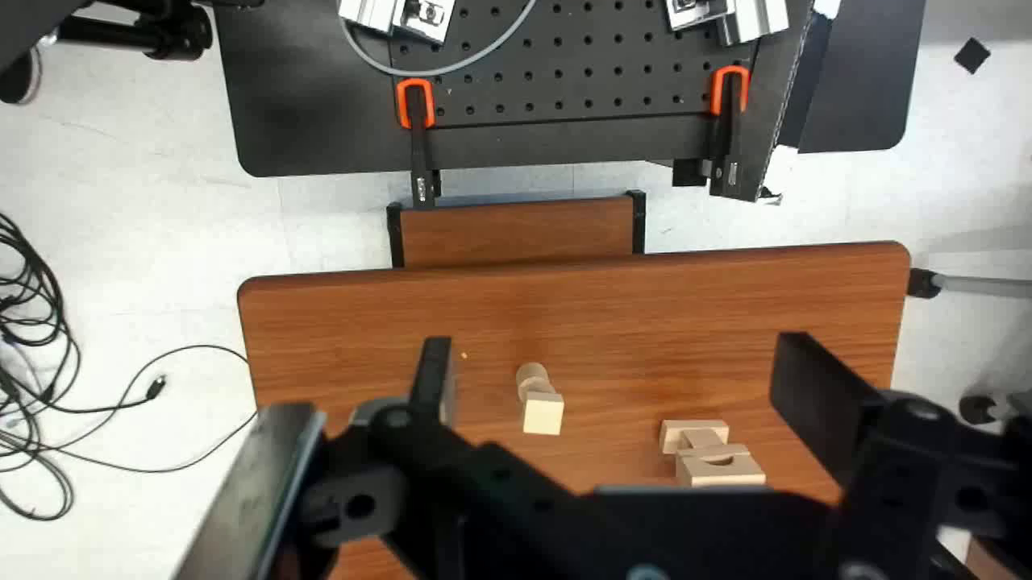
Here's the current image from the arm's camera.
Prompt: Grasp planning: width of the block at pixel [543, 405], in centimetres?
Response: It measures about 3.2 cm.

Prompt: Compute the depth of the block at pixel [543, 405] in camera coordinates. Give it in centimetres.
Response: It's 47.2 cm away.

